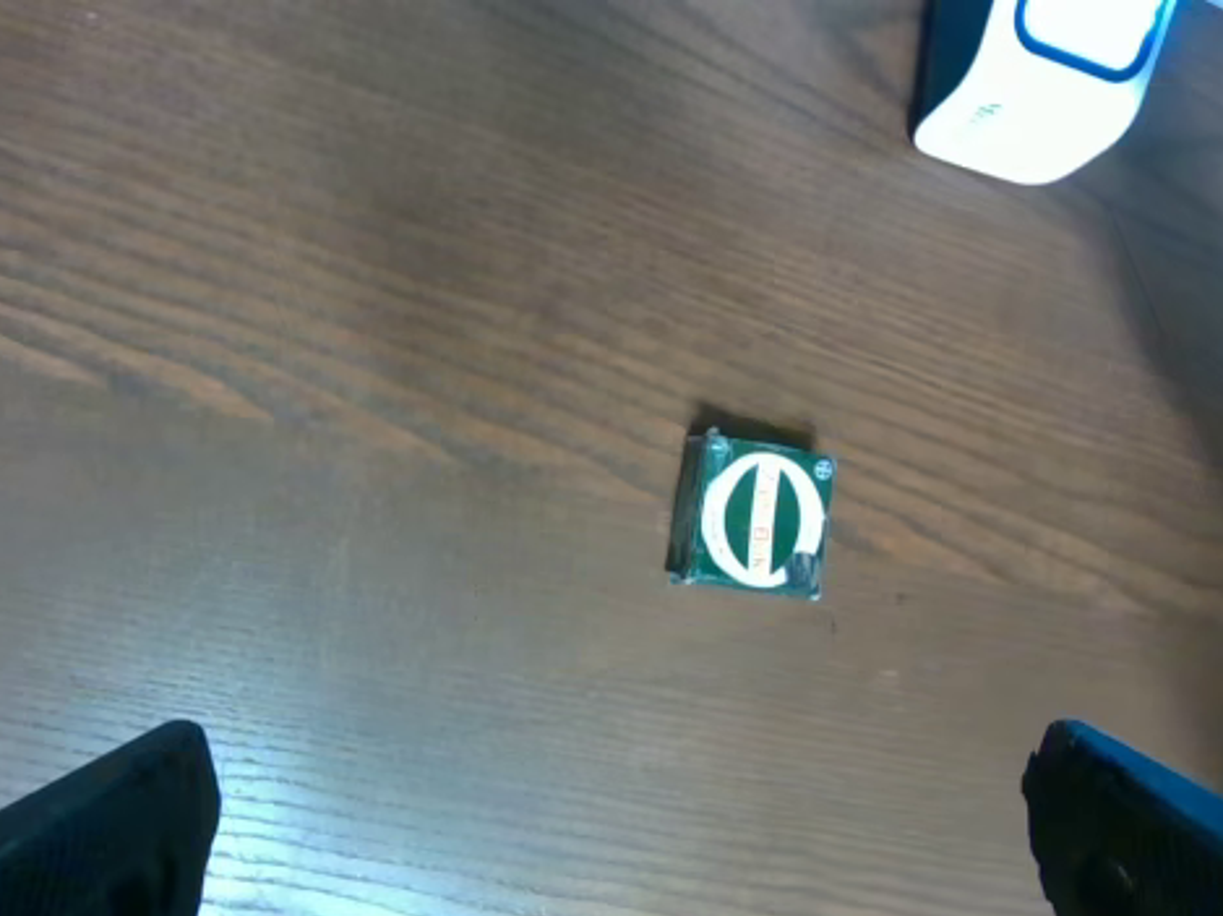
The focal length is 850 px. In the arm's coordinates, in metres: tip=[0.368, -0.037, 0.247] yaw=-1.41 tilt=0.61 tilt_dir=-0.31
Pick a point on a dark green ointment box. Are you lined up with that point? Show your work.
Dark green ointment box: pixel (754, 486)
Where the gripper would land if lowered straight down: (412, 603)
Offset right in the image: about 0.138 m
Offset up in the image: about 0.050 m
Image right, in the arm's axes = (cos(yaw), sin(yaw)) = (cos(-1.41), sin(-1.41)) = (0.160, -0.987)
Image up, in the arm's axes = (-sin(yaw), cos(yaw)) = (0.987, 0.160)
Move = offset right * image right + offset up * image up = 0.138 * (0.160, -0.987) + 0.050 * (0.987, 0.160) = (0.071, -0.128) m
New position = tip + move = (0.368, -0.037) + (0.071, -0.128) = (0.439, -0.165) m
Length of the move = sqrt(0.071^2 + (-0.128)^2) = 0.146 m
Lined up (within 0.02 m)? 0.146 >= 0.02, so no
